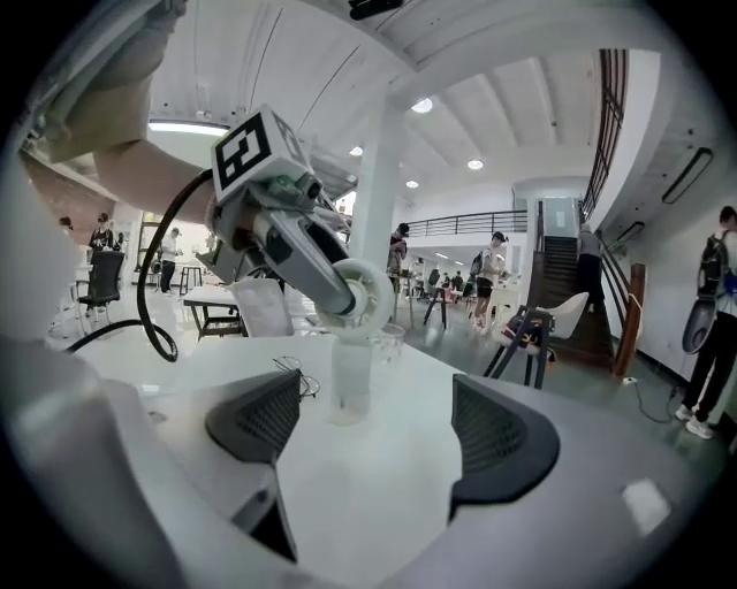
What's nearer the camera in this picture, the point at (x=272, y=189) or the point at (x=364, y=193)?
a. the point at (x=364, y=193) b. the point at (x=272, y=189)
b
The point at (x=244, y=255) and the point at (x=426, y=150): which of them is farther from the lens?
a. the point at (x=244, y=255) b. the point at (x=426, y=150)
b
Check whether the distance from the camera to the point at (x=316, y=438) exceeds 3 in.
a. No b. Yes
b
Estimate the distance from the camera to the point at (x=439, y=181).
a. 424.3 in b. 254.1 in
b
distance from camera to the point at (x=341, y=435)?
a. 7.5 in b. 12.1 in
a
